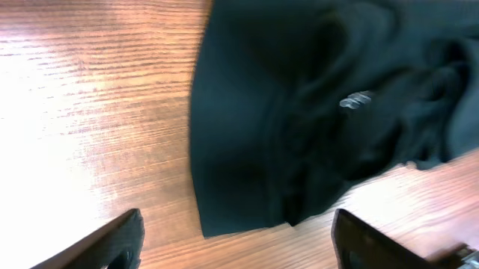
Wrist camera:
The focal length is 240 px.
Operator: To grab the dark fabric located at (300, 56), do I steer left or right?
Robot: Right
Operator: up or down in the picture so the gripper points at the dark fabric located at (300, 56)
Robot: Up
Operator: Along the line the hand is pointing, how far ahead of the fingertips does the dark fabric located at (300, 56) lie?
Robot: About 4.8 inches
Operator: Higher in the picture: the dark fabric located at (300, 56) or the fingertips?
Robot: The dark fabric located at (300, 56)
